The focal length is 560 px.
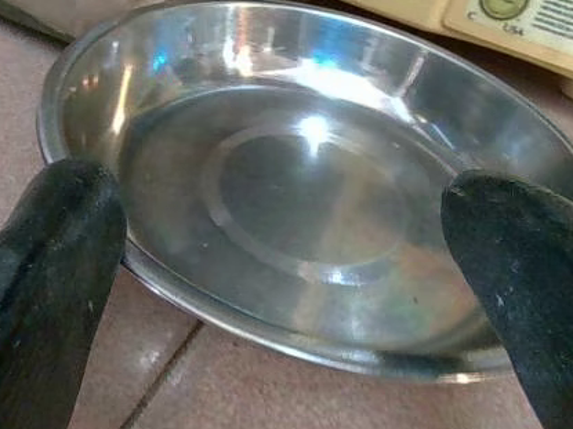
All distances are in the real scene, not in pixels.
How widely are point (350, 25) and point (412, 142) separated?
0.051 m

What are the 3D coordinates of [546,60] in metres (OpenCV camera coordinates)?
(0.113, -0.068, 0.242)

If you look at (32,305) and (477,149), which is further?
(477,149)

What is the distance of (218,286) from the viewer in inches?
5.61

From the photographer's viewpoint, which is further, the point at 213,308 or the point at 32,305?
the point at 213,308

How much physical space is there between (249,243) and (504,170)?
3.78 inches

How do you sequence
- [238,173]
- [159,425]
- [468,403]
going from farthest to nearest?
[238,173], [468,403], [159,425]

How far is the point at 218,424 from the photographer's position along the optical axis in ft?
0.404

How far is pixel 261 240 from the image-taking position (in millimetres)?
163

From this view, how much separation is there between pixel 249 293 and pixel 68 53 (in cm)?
8.4

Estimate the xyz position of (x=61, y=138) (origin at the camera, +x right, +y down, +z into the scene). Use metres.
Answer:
(-0.052, -0.018, 0.124)

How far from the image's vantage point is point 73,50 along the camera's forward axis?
0.500 feet

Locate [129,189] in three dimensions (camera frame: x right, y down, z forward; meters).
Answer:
(-0.046, -0.007, 0.158)

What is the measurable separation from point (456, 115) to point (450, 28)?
64 millimetres

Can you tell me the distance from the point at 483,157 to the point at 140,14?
129mm

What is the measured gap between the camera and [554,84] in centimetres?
28.5

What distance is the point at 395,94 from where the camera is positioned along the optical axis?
21.5 cm

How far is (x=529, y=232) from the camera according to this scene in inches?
3.20

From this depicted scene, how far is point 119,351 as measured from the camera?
0.129 metres

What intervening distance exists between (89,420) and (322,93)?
14.5cm

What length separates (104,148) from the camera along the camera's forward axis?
0.526ft

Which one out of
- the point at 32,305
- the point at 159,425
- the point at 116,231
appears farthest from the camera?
the point at 159,425

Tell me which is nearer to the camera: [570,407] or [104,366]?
[570,407]
